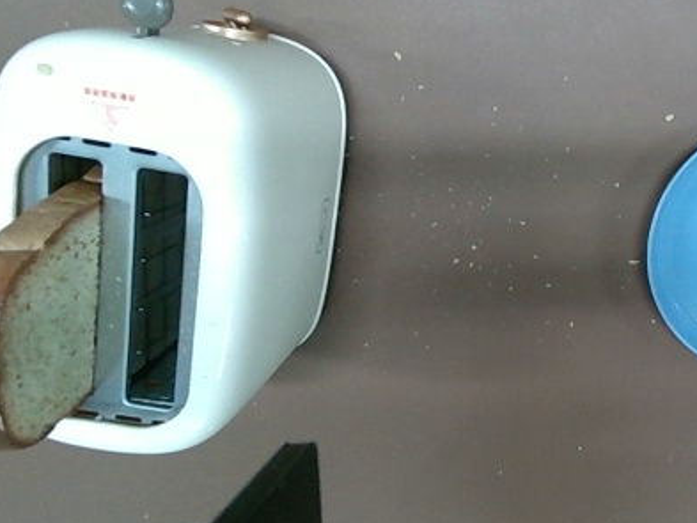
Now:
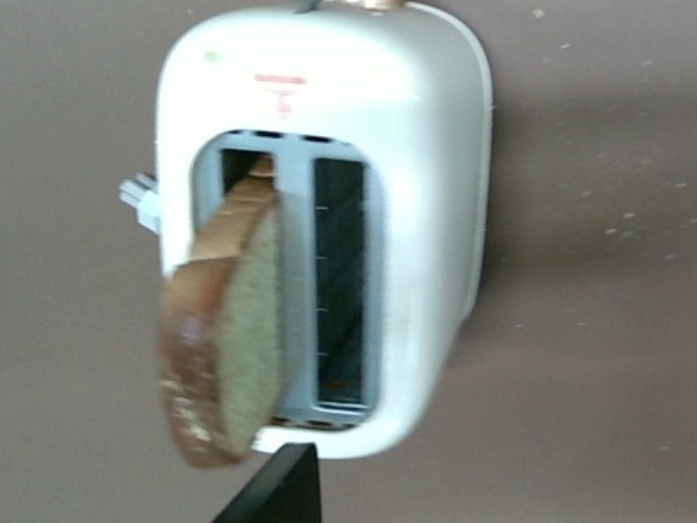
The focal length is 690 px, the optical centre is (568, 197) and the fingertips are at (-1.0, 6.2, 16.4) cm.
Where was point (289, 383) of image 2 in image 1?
[102, 378]
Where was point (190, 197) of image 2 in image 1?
[15, 195]
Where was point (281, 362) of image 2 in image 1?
[94, 357]
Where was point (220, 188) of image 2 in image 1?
[47, 189]
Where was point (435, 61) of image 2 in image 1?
[270, 91]
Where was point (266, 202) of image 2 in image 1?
[89, 205]
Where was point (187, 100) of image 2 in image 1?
[17, 105]
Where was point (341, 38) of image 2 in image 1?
[171, 63]
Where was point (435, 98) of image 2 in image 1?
[262, 124]
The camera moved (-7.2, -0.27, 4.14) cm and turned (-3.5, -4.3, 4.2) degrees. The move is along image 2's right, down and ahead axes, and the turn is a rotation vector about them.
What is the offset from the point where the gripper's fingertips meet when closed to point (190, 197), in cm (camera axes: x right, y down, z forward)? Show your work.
In image 1: (15, 195)
Lens distortion: small
Corrected for the turn = (15, 195) rotated by (3.5, 4.3, -4.2) degrees = (95, 191)
Shift in x = 95 − 190 = -95 px
Pixels from centre = 95 − 568 = -473 px
Depth = (focal length × move right − pixels from centre × move ahead) / shift = (690 × (-7.2) − (-473) × 4.14) / (-95) = (-4968 − (-1958.22)) / (-95) = -3009.78 / (-95) = 31.7 cm
Right of the camera = (x − centre x) × depth / focal length = (190 − 568) × 31.7 / 690 = -17.4 cm
Down from the camera = (y − centre y) × depth / focal length = (197 − 197) × 31.7 / 690 = 0.0 cm
Offset = (right, down, depth) − fingertips = (-17.4, 0.0, 31.7) − (-1.0, 6.2, 16.4) = (-16.4, -6.2, 15.3) cm
Between the fingers? no
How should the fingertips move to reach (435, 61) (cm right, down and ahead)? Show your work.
In image 1: (270, 91)
Lens distortion: small
Corrected for the turn = (270, 91) rotated by (3.5, 4.3, -4.2) degrees = (319, 71)
Shift in x = 319 − 435 = -116 px
Pixels from centre = 319 − 568 = -249 px
Depth = (focal length × move right − pixels from centre × move ahead) / shift = (690 × (-7.2) − (-249) × 4.14) / (-116) = (-4968 − (-1030.86)) / (-116) = -3937.14 / (-116) = 33.9 cm
Right of the camera = (x − centre x) × depth / focal length = (435 − 568) × 33.9 / 690 = -6.5 cm
Down from the camera = (y − centre y) × depth / focal length = (61 − 197) × 33.9 / 690 = -6.7 cm
Offset = (right, down, depth) − fingertips = (-6.5, -6.7, 33.9) − (-1.0, 6.2, 16.4) = (-5.5, -12.9, 17.5) cm
Between the fingers? no
